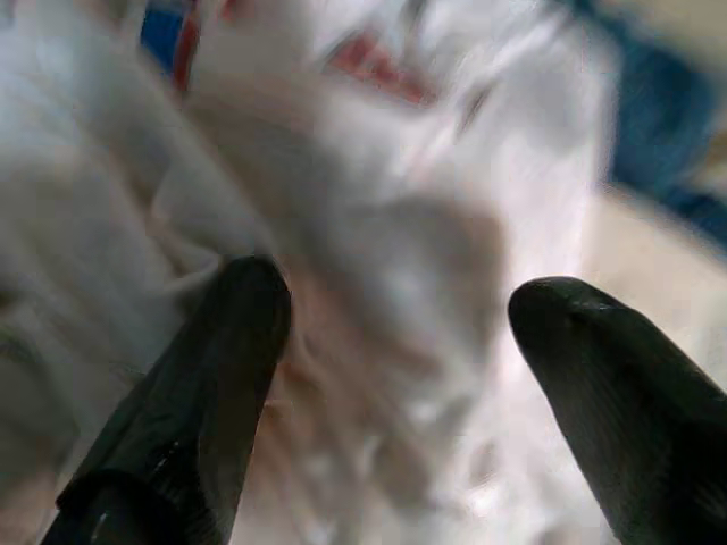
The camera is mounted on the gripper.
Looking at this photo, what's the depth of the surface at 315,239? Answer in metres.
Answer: Approx. 0.102 m
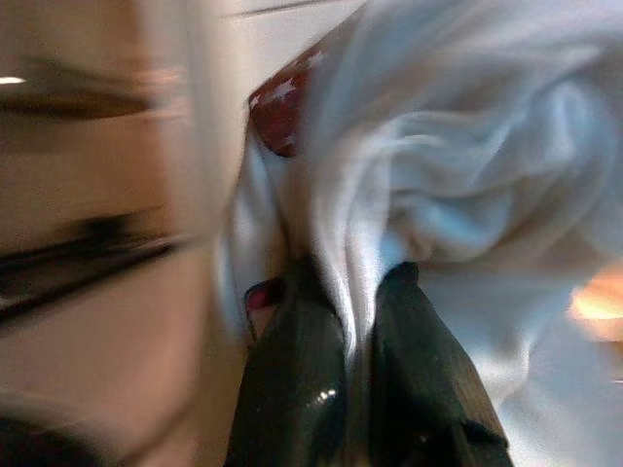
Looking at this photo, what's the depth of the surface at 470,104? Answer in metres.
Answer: Approx. 0.071 m
